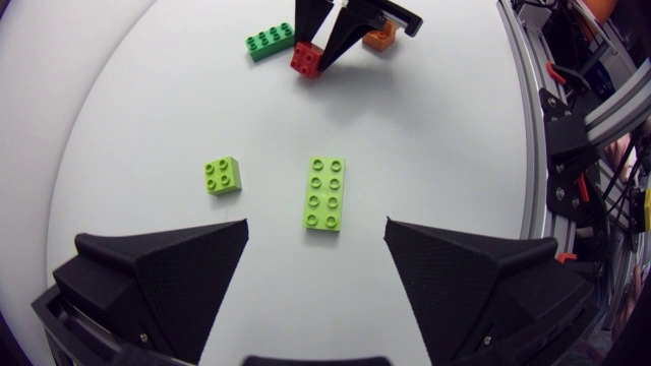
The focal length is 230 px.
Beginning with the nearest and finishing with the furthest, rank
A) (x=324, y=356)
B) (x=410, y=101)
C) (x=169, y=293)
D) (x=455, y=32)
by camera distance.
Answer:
1. (x=169, y=293)
2. (x=324, y=356)
3. (x=410, y=101)
4. (x=455, y=32)

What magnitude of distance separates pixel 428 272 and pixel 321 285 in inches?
5.63

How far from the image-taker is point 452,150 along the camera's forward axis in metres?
0.210

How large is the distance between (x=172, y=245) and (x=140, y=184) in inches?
10.60

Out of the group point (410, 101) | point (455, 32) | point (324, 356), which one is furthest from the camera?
point (455, 32)

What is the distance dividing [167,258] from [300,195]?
167mm

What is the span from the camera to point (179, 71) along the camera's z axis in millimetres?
293

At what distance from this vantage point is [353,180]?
215 mm

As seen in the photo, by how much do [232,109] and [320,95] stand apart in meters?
0.105

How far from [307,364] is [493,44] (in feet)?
1.622

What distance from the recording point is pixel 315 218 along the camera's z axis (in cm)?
18.6

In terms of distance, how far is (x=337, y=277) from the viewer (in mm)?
191

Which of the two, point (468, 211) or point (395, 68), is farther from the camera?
point (395, 68)

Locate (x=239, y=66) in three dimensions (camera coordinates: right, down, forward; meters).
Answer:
(-0.100, -0.131, 0.275)

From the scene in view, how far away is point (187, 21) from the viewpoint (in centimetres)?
34.0

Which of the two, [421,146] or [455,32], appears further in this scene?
[455,32]

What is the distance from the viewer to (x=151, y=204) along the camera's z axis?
23.4cm

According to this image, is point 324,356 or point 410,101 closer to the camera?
point 324,356

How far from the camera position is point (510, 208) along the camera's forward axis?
0.599ft

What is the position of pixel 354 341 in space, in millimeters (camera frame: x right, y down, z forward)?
(37, 166, 170)

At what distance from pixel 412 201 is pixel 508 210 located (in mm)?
121

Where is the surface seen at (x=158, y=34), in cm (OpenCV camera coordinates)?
(-33.4, -28.0, 34.9)

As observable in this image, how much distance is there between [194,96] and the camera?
0.272m
